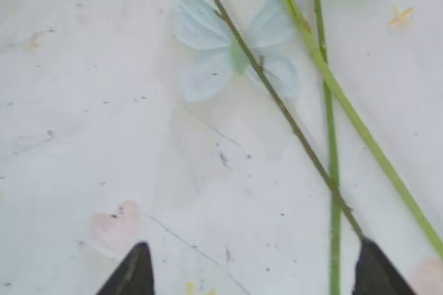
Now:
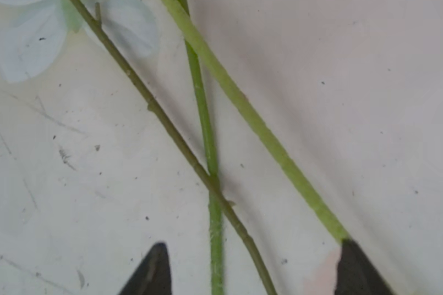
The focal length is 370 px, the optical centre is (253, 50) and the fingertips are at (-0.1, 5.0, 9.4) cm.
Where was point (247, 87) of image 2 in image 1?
[369, 125]
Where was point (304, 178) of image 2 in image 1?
[411, 197]
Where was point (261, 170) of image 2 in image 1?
[374, 188]
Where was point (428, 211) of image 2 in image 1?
out of view
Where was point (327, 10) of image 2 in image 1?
[419, 85]
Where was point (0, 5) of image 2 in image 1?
[186, 47]
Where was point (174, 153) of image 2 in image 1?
[309, 168]
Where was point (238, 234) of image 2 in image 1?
[355, 234]
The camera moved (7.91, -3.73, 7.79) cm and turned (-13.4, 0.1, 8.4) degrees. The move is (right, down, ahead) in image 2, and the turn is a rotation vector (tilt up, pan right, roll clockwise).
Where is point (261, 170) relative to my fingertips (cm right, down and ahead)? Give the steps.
Match in image 1: (374, 188)
Lens distortion: small
Without the rotation = (374, 188) rotated by (13.4, -0.1, -8.4) degrees = (379, 78)
Shift in x = 379 - 261 = 118 px
Pixels from centre = 379 - 253 = 126 px
Depth = (focal length * move right - pixels from centre * move ahead) / shift = (370 * 7.91 - 126 * 7.79) / 118 = (2926.7 - 981.54) / 118 = 1945.16 / 118 = 16.5 cm
Right of the camera: about 0.3 cm
Down from the camera: about 5.0 cm
Offset = (right, down, depth) - fingertips = (0.3, 5.0, 16.5) - (-0.1, 5.0, 9.4) = (0.4, 0.0, 7.1) cm
If I closed now, would that point be between the fingertips? no
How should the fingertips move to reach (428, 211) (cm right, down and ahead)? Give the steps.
Match in image 1: out of view, so can't triangulate
Estimated depth: about 16.8 cm
Right of the camera: about 8.0 cm
Down from the camera: about 6.8 cm
Offset = (right, down, depth) - fingertips = (8.0, 6.8, 16.8) - (-0.1, 5.0, 9.4) = (8.1, 1.8, 7.4) cm
If I closed now, would that point be between the fingertips? no
